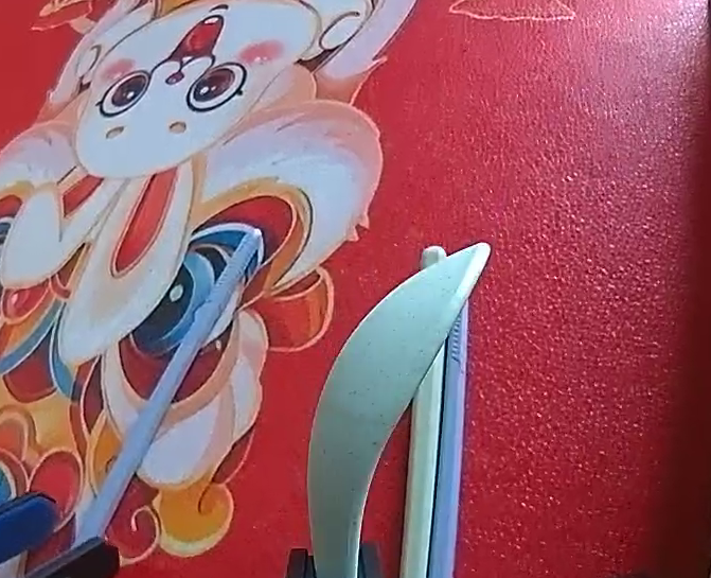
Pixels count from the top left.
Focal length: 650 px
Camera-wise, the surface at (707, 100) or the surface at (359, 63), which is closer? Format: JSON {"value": "surface at (707, 100)"}
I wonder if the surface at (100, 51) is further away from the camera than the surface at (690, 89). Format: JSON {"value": true}
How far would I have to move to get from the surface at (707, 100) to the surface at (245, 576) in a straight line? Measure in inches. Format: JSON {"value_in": 8.2}
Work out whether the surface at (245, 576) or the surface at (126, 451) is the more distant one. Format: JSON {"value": "surface at (126, 451)"}
